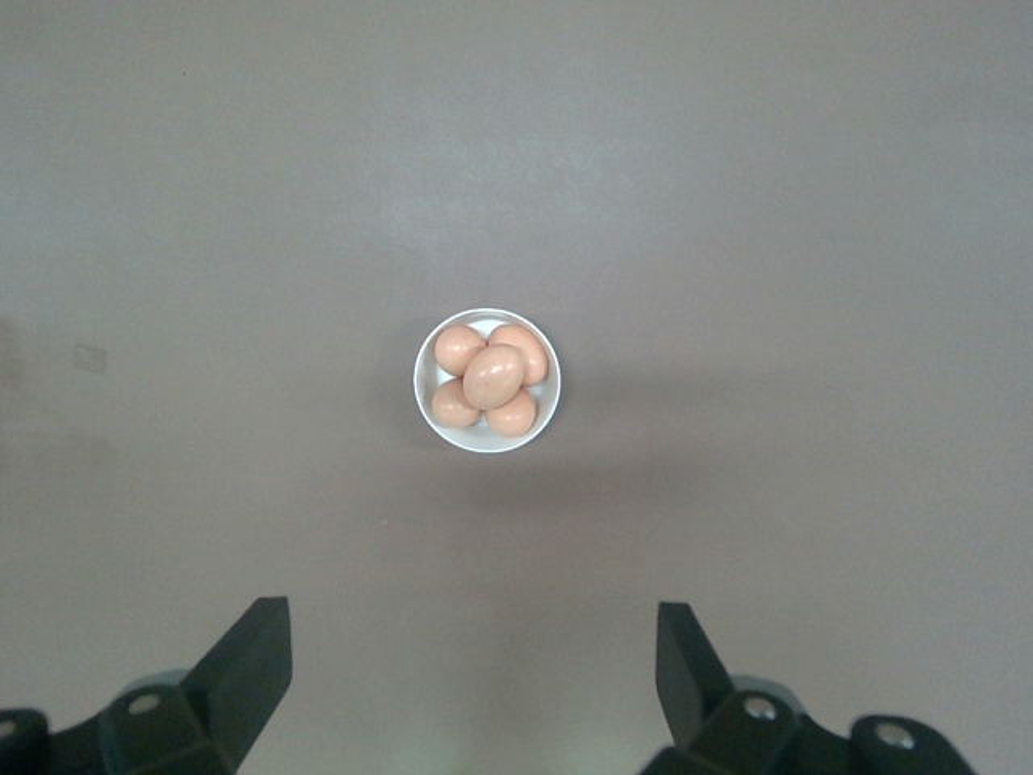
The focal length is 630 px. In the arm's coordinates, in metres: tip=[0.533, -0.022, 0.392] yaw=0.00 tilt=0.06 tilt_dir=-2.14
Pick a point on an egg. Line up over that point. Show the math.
Egg: at (493, 378)
Where the gripper would land: (516, 393)
Offset right in the picture ≈ -0.018 m
Offset up in the picture ≈ 0.015 m
Picture right, in the arm's axes = (cos(yaw), sin(yaw)) = (cos(0.00), sin(0.00)) = (1.000, 0.000)
Picture up, in the arm's axes = (-sin(yaw), cos(yaw)) = (0.000, 1.000)
Move = offset right * picture right + offset up * picture up = -0.018 * (1.000, 0.000) + 0.015 * (0.000, 1.000) = (-0.018, 0.015) m
New position = tip + move = (0.533, -0.022) + (-0.018, 0.015) = (0.515, -0.007) m
Distance to move = sqrt((-0.018)^2 + 0.015^2) = 0.023 m
Lined up already (within 0.02 m)? 0.023 >= 0.02, so no
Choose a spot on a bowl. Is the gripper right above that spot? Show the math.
Bowl: at (478, 436)
Where the gripper would land: (516, 393)
Offset right in the picture ≈ -0.033 m
Offset up in the picture ≈ -0.039 m
Picture right, in the arm's axes = (cos(yaw), sin(yaw)) = (cos(0.00), sin(0.00)) = (1.000, 0.000)
Picture up, in the arm's axes = (-sin(yaw), cos(yaw)) = (0.000, 1.000)
Move = offset right * picture right + offset up * picture up = -0.033 * (1.000, 0.000) + (-0.039) * (0.000, 1.000) = (-0.033, -0.039) m
New position = tip + move = (0.533, -0.022) + (-0.033, -0.039) = (0.500, -0.061) m
Distance to move = sqrt((-0.033)^2 + (-0.039)^2) = 0.051 m
Lined up (within 0.02 m)? 0.051 >= 0.02, so no
